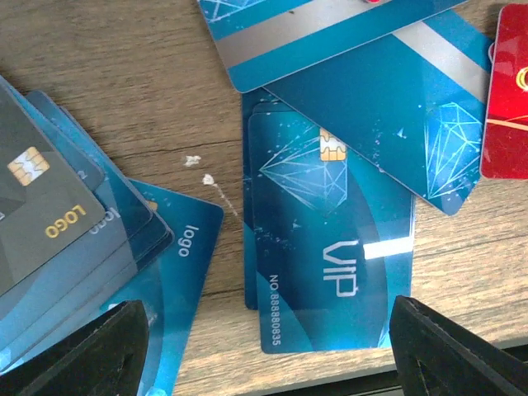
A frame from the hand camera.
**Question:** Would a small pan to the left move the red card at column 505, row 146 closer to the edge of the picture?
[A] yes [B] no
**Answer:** [A] yes

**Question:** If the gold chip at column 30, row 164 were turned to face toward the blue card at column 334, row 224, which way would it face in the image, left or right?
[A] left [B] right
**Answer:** [B] right

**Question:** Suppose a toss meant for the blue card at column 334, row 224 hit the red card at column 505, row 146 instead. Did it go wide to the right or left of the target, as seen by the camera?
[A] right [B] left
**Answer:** [A] right

